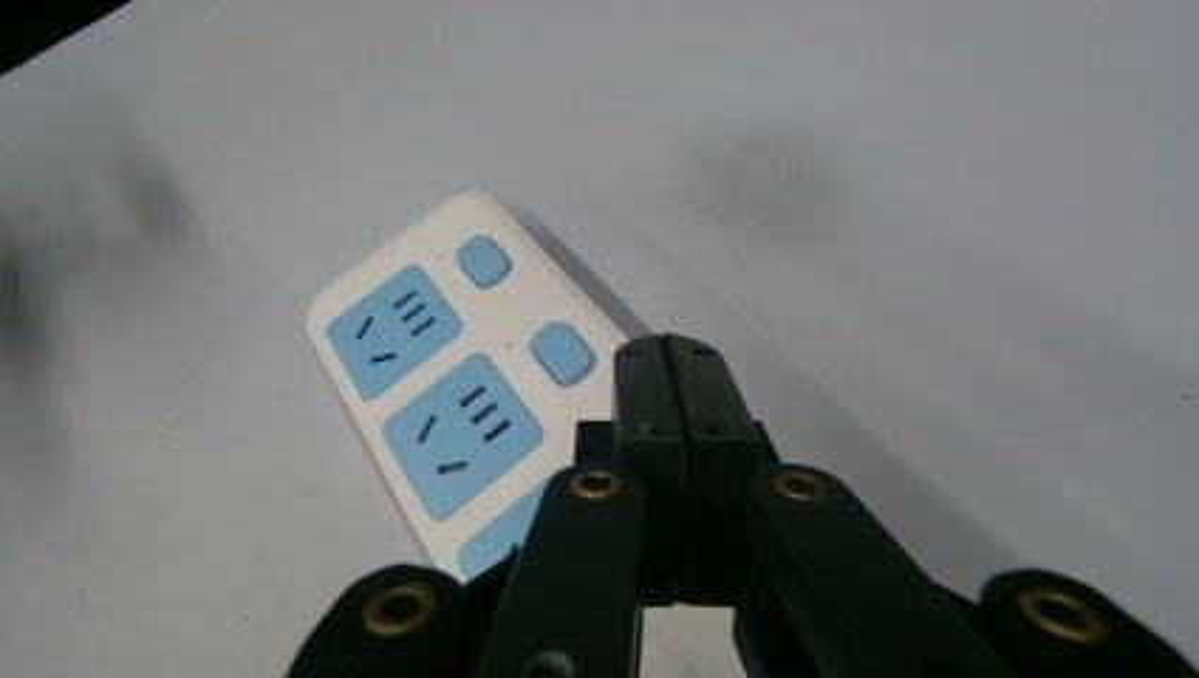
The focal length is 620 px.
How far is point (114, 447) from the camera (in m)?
0.221
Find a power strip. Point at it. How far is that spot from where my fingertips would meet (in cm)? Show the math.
Where the fingertips would meet: pixel (647, 374), depth ≈ 11.2 cm
Power strip: pixel (465, 340), depth ≈ 17.1 cm
Forward = object depth - fingertip depth = 17.1 - 11.2 = 5.9 cm
Right of the fingertips ≈ -4.6 cm
Down from the fingertips ≈ -0.6 cm
Straight-line distance = √(forward² + right² + down²) = √(5.9² + (-4.6)² + (-0.6)²) = 7.5 cm
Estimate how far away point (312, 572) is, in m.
0.181
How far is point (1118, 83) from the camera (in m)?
0.195
